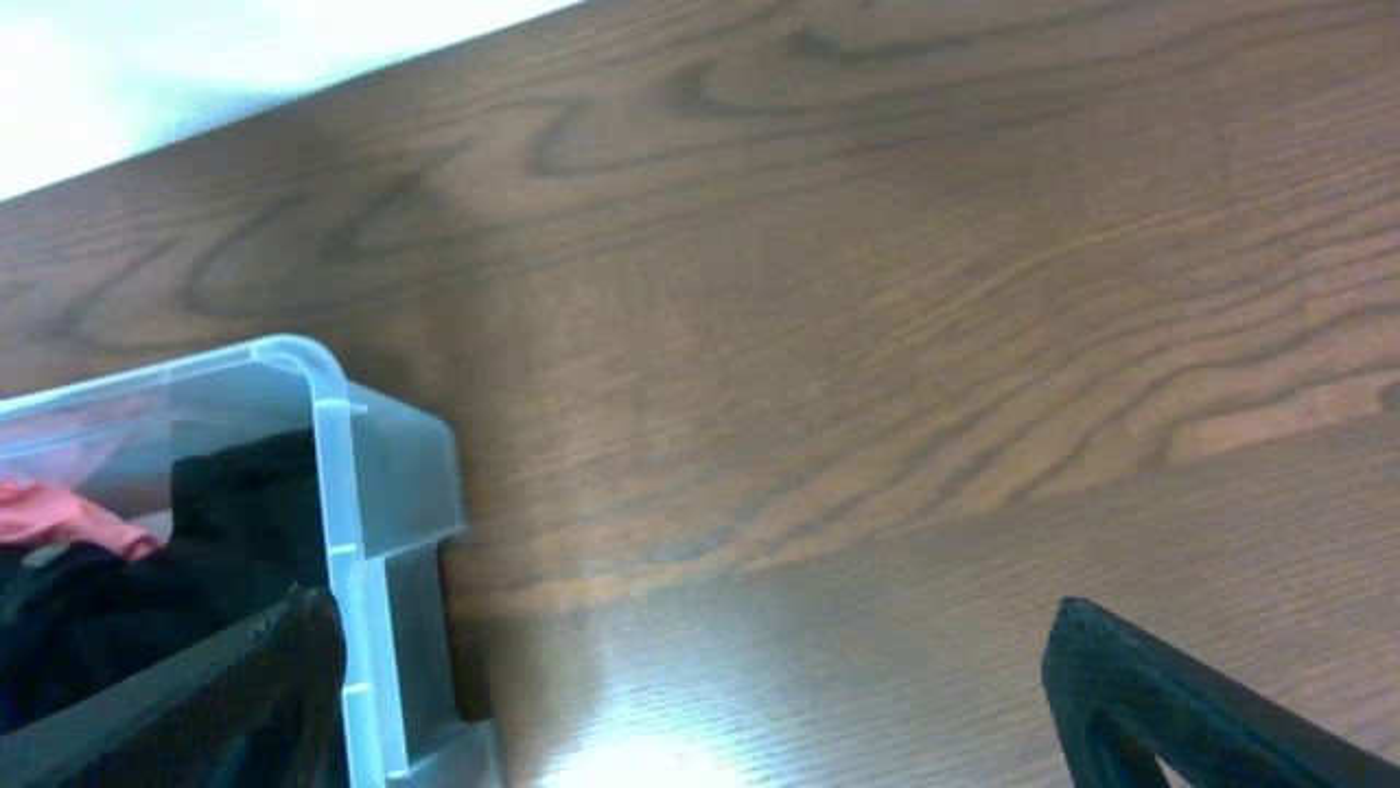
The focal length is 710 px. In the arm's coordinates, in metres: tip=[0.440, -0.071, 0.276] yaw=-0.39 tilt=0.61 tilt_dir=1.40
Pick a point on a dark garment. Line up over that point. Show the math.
Dark garment: at (103, 613)
Spot straight below the gripper: (777, 545)
Gap right in the picture ≈ -0.354 m
Gap up in the picture ≈ -0.038 m
Picture right, in the arm's axes = (cos(yaw), sin(yaw)) = (cos(-0.39), sin(-0.39)) = (0.925, -0.380)
Picture up, in the arm's axes = (-sin(yaw), cos(yaw)) = (0.380, 0.925)
Move = gap right · picture right + gap up · picture up = -0.354 · (0.925, -0.380) + (-0.038) · (0.380, 0.925) = (-0.342, 0.099) m
New position = tip + move = (0.440, -0.071) + (-0.342, 0.099) = (0.098, 0.028) m
Length of the move = √((-0.342)² + 0.099²) = 0.356 m
Lined up to begin with (within 0.02 m)? 0.356 ≥ 0.02, so no
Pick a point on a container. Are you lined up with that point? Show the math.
Container: at (211, 401)
Spot straight below the gripper: (777, 545)
Gap right in the picture ≈ -0.242 m
Gap up in the picture ≈ 0.064 m
Picture right, in the arm's axes = (cos(yaw), sin(yaw)) = (cos(-0.39), sin(-0.39)) = (0.925, -0.380)
Picture up, in the arm's axes = (-sin(yaw), cos(yaw)) = (0.380, 0.925)
Move = gap right · picture right + gap up · picture up = -0.242 · (0.925, -0.380) + 0.064 · (0.380, 0.925) = (-0.200, 0.151) m
New position = tip + move = (0.440, -0.071) + (-0.200, 0.151) = (0.240, 0.080) m
Length of the move = √((-0.200)² + 0.151²) = 0.251 m
Lined up (within 0.02 m)? 0.251 ≥ 0.02, so no
